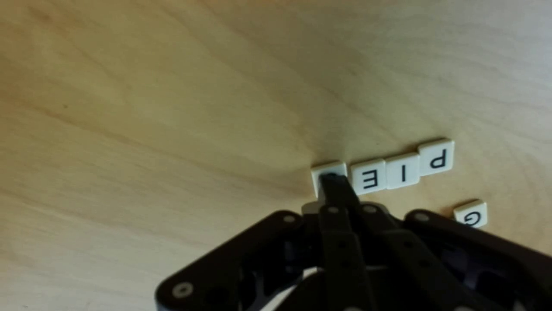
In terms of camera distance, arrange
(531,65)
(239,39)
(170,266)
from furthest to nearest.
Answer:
(170,266)
(531,65)
(239,39)

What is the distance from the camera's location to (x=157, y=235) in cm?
18.2

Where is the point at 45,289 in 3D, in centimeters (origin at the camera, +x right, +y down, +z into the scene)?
(-14.1, 8.0, 19.3)

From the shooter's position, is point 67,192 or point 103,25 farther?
point 67,192

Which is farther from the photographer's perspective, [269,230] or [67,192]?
[67,192]

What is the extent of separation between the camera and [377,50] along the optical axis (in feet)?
0.47

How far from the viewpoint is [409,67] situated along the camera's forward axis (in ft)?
0.49

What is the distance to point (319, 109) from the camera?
156 millimetres

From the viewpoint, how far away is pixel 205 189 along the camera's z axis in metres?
0.17

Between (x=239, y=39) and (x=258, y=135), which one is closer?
(x=239, y=39)

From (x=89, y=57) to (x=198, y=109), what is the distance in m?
0.05

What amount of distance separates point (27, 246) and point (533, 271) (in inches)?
9.03

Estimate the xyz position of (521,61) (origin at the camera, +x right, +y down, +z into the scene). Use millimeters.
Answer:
(119, -47, 155)

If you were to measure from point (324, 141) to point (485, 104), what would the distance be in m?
0.09

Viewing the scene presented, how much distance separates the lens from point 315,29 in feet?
0.45

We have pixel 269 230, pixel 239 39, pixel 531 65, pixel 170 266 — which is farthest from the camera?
pixel 170 266

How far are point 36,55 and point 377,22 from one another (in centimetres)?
14.4

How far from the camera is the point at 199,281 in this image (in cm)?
8.8

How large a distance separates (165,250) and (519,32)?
0.709 feet

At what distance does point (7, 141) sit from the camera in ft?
0.48

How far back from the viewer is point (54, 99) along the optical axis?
139 millimetres

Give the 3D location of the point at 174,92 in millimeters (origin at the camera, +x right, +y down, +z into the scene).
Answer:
(-47, -29, 144)

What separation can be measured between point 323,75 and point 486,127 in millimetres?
97
